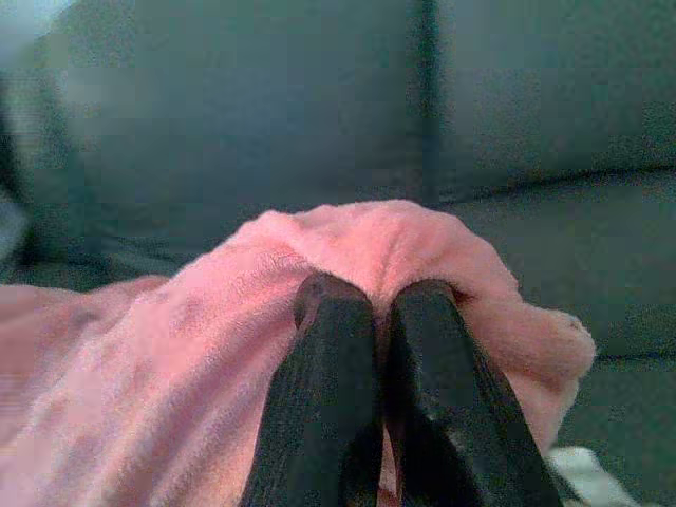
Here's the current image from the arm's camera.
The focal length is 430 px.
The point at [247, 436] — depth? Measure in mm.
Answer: about 89 millimetres
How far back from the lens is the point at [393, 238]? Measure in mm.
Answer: about 92 millimetres
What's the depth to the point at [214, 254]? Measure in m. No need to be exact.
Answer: about 0.13 metres
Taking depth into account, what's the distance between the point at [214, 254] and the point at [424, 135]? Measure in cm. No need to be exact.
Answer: about 46 centimetres
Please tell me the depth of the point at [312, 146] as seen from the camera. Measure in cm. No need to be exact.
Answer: about 51 centimetres
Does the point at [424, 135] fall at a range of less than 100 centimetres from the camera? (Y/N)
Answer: Y
